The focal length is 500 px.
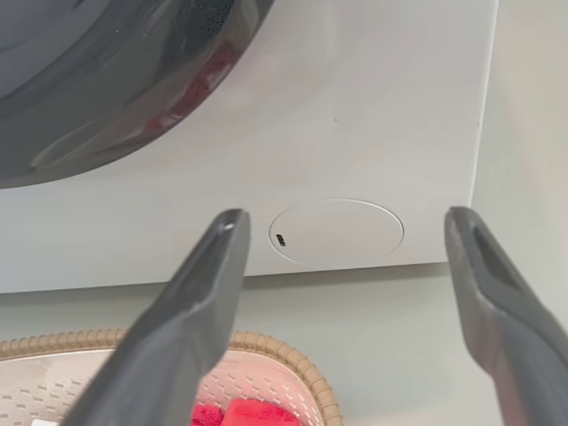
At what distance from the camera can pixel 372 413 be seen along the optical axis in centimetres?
39.7

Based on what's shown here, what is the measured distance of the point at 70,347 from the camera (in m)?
0.356

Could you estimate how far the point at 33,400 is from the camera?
0.397 m

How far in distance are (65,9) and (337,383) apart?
0.335 meters

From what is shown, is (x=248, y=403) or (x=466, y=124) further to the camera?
(x=248, y=403)

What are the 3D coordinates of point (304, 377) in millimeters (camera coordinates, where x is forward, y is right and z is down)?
(291, 12, 96)

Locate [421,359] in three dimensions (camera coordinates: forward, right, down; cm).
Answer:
(41.4, 11.8, 12.7)

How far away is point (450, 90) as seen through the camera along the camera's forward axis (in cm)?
25.0

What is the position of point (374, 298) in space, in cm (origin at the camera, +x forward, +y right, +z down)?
(46.0, 8.5, 8.2)

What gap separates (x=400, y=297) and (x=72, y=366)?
26.9cm

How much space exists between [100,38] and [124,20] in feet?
0.049

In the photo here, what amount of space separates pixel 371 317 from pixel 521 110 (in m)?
0.328

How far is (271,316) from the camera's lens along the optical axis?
0.474 meters

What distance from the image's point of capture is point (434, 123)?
0.267m

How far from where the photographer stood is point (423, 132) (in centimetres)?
27.4

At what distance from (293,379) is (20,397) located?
8.61 inches

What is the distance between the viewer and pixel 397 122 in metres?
0.272

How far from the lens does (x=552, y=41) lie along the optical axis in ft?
2.086

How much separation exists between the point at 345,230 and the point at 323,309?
139 mm
